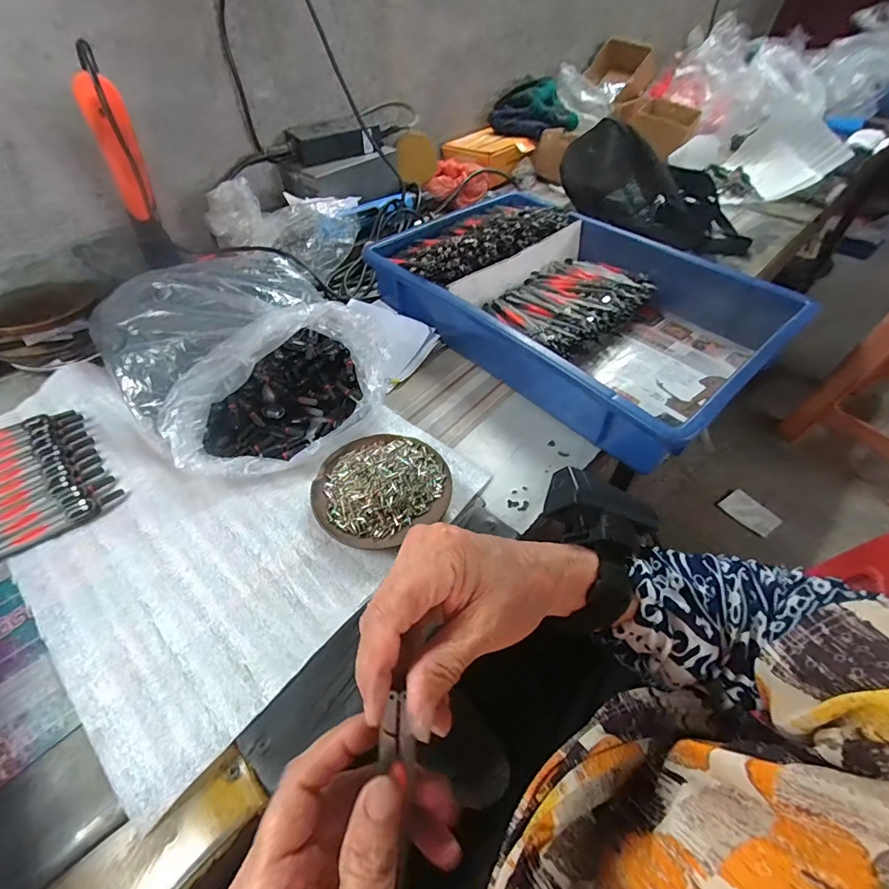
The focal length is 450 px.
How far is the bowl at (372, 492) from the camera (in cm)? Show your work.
Edge pixels: (310, 492), (452, 492)
Actual size ~ 12.1 cm
Size in the image = 452 - 310 = 142 px
Depth = focal length * actual size / size in the image = 450 * 12.1 / 142 = 38.3 cm
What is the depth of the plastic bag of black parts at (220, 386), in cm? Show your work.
Edge pixels: (98, 351), (388, 353)
Actual size ~ 29.4 cm
Size in the image = sqrt((388 - 98)**2 + (353 - 351)**2) = 290 px
Depth = focal length * actual size / size in the image = 450 * 29.4 / 290 = 45.6 cm
